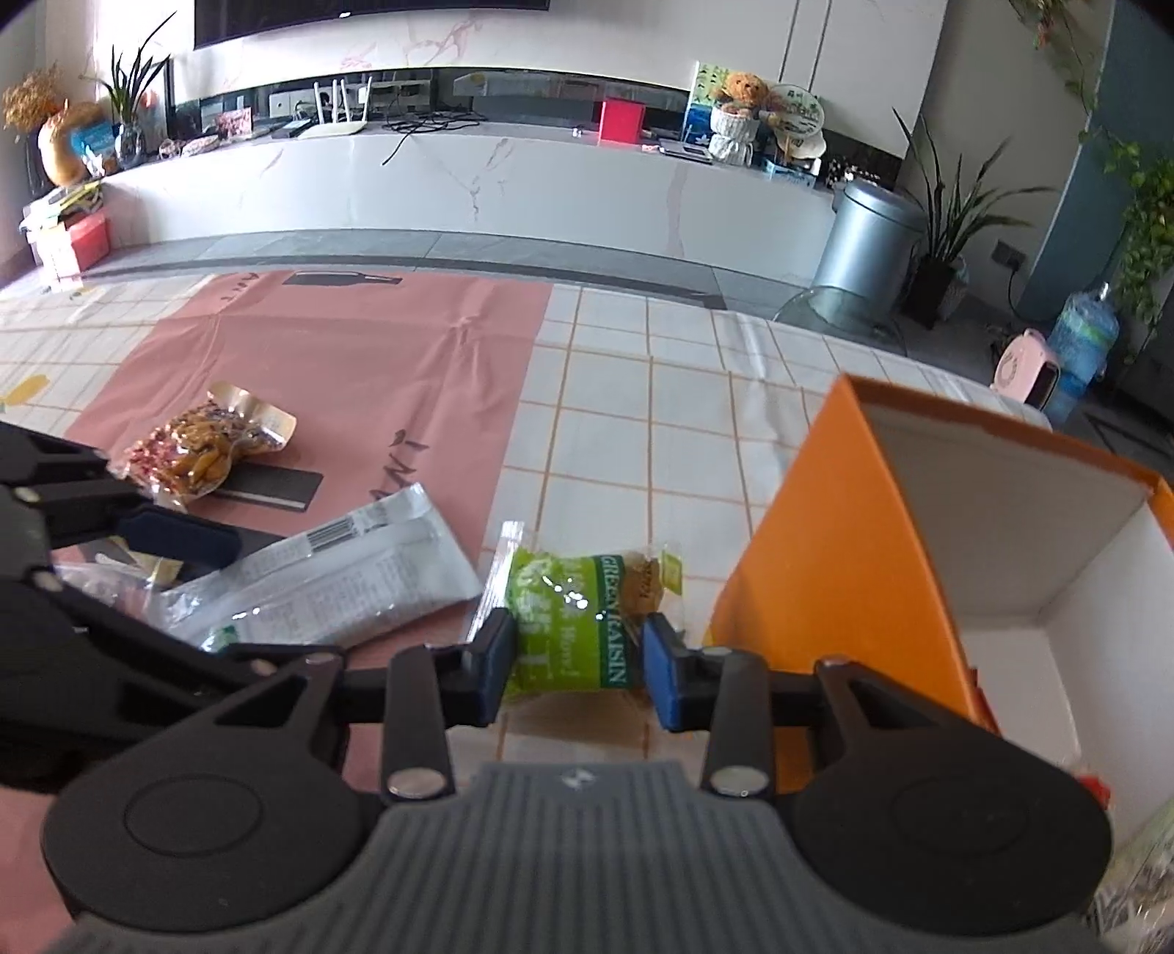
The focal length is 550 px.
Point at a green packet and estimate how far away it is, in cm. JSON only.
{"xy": [580, 610], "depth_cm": 14.2}
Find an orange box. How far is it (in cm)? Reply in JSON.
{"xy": [972, 548], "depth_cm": 18.6}
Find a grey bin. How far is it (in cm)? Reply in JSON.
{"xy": [878, 227], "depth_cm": 114.7}
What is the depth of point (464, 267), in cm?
130.3
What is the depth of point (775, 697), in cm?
8.5
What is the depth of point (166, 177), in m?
1.218
